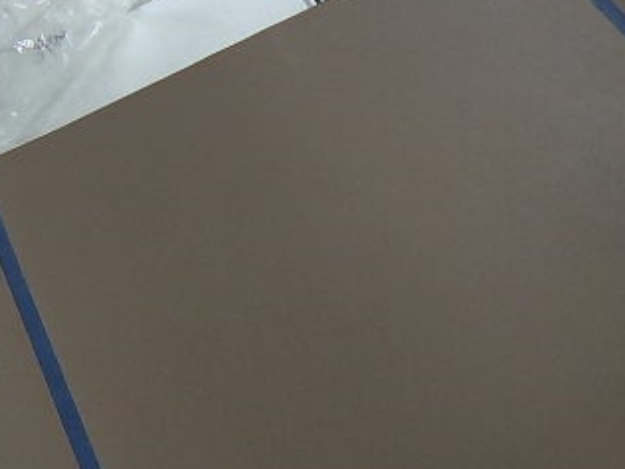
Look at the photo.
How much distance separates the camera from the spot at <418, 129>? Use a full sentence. Measured from the camera, the spot at <418, 129> is 55.9 centimeters away.
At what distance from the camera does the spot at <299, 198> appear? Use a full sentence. In this image, the depth of the spot at <299, 198> is roughly 54.4 centimeters.
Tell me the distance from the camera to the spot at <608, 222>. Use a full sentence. Looking through the camera, the spot at <608, 222> is about 50.9 centimeters away.
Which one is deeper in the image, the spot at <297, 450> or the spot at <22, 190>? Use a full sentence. For the spot at <22, 190> versus the spot at <297, 450>, the deeper object is the spot at <22, 190>.
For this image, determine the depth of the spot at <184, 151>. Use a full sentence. The camera depth at the spot at <184, 151> is 57.3 centimeters.
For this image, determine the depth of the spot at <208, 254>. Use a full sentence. The z-distance from the camera to the spot at <208, 254> is 53.3 centimeters.
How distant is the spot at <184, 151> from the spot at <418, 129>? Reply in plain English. Straight-line distance, the spot at <418, 129> to the spot at <184, 151>: 14.4 centimeters.
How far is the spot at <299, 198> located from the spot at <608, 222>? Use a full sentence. Taking depth into account, the spot at <299, 198> and the spot at <608, 222> are 17.6 centimeters apart.
